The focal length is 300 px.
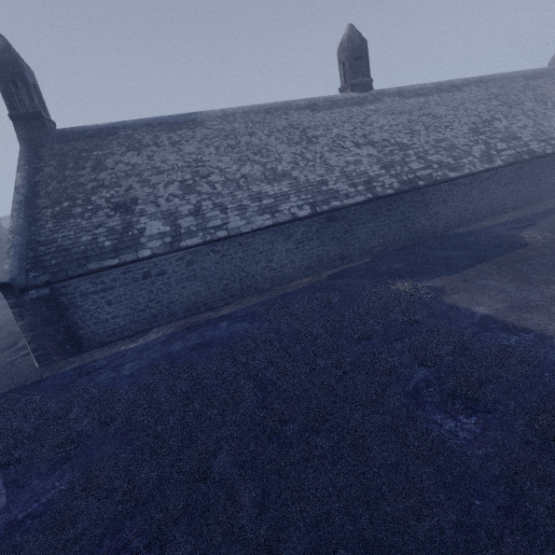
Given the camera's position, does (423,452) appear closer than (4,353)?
Yes

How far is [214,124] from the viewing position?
53.5ft

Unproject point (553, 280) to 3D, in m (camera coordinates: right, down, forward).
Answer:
(8.52, 0.07, 9.26)

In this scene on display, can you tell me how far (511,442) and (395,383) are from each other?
211cm

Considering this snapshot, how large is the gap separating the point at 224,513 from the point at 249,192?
11816 millimetres

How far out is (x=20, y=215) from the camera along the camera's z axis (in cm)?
1140

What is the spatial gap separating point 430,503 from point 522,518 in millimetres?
1108

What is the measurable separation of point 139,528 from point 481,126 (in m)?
24.9

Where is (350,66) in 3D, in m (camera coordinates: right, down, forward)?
(4.77, -13.85, 19.22)

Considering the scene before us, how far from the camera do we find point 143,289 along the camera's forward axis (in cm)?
1166

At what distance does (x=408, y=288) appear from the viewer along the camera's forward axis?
34.0 ft

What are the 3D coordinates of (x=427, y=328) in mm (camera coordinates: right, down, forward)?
(3821, 1293, 7656)

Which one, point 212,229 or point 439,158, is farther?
point 439,158

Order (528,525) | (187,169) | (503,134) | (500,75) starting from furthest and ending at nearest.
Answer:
(500,75), (503,134), (187,169), (528,525)

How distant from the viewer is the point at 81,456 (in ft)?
20.6

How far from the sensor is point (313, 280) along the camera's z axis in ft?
44.6

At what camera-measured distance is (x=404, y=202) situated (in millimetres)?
15149

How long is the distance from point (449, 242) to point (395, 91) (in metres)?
12.5

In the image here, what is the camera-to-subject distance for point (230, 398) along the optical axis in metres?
6.43

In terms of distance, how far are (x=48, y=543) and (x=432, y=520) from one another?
5.21 metres

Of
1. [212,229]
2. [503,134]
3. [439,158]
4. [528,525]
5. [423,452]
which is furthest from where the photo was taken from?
[503,134]

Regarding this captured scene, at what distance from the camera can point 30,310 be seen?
33.3ft

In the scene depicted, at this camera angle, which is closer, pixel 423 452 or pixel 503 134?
pixel 423 452
